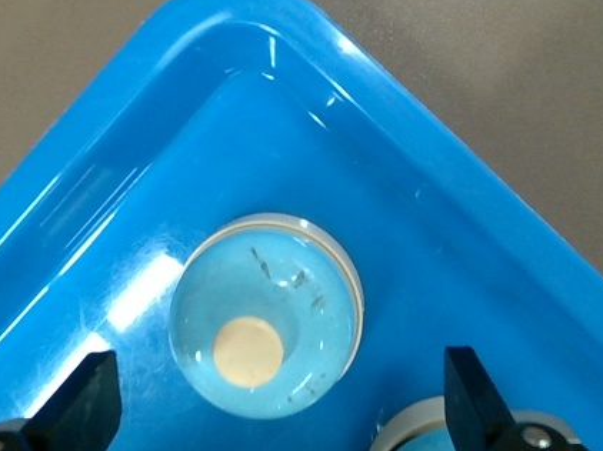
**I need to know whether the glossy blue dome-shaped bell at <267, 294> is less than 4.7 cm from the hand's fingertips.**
Yes.

